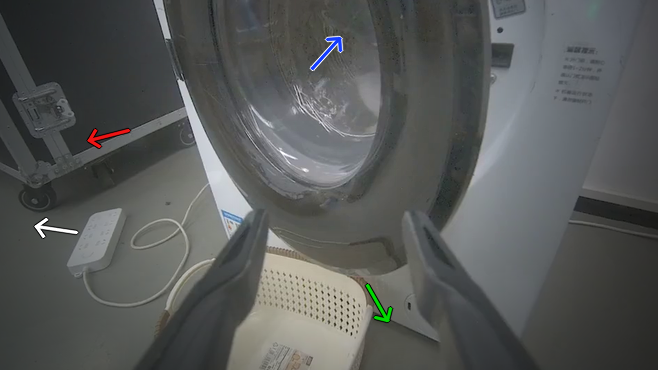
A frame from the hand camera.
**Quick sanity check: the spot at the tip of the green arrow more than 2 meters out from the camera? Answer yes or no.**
No.

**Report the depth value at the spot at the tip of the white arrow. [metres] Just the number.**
1.027

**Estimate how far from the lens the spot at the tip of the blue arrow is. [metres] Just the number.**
0.431

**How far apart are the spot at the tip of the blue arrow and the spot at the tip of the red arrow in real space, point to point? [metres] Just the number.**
0.986

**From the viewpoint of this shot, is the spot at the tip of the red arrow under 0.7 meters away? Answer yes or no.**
No.

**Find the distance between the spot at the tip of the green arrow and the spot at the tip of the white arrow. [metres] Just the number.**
1.114

